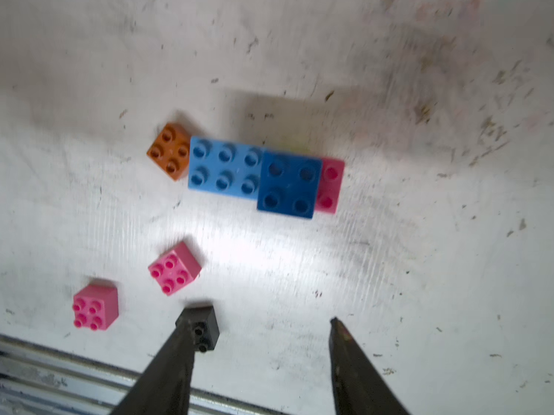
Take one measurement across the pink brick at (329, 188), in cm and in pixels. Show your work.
Physical size ~ 3.2 cm
Endpoints: (326, 212), (333, 159)
Size in the image = sqrt((333 - 326)**2 + (212 - 159)**2) = 53 px
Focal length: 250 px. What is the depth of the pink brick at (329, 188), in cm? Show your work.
Depth = focal length * physical size / size in the image = 250 * 3.2 / 53 = 15.1 cm
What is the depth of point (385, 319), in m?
0.230
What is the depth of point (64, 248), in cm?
24.6
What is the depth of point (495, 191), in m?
0.200
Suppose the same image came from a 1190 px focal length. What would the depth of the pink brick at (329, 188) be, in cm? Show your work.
Depth = focal length * physical size / size in the image = 1190 * 3.2 / 53 = 71.8 cm
